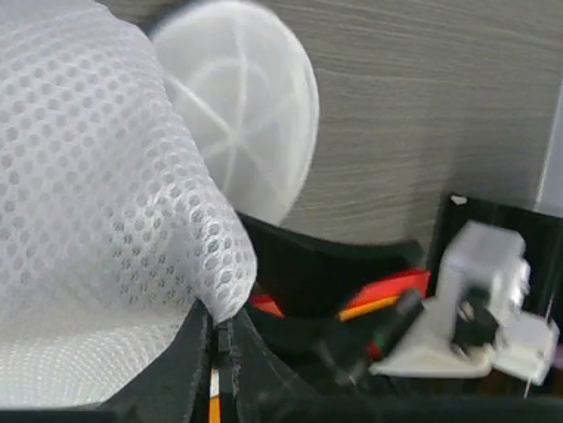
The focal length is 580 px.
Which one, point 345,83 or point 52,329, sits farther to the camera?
point 345,83

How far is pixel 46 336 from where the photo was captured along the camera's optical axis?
0.15 m

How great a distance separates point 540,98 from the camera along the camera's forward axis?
0.64 meters

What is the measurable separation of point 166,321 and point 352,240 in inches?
13.34

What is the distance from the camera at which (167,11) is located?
314 millimetres

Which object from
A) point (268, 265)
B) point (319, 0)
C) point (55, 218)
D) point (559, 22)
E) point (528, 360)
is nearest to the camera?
point (55, 218)

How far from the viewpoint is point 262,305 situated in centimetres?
37.1

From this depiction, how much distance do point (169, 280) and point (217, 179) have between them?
21.8 cm

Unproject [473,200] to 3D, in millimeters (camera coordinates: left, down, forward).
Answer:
(-169, -9, 531)

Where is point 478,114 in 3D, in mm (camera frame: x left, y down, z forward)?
(-183, -90, 562)

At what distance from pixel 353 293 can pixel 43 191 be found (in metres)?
0.22

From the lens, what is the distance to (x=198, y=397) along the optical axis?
82 mm

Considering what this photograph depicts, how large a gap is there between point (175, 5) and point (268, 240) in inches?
5.59

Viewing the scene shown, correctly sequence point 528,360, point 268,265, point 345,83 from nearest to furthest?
point 528,360, point 268,265, point 345,83

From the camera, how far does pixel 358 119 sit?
1.459 feet

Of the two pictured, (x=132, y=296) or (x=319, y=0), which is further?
(x=319, y=0)

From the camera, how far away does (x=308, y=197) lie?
427mm

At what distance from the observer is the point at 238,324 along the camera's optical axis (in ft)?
0.39

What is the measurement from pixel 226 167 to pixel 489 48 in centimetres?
31.7

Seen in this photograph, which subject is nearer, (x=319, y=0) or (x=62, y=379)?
(x=62, y=379)

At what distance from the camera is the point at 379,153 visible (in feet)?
1.55

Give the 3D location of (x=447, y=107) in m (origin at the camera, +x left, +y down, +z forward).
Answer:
(-0.144, -0.091, 0.524)

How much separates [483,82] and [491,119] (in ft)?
0.14
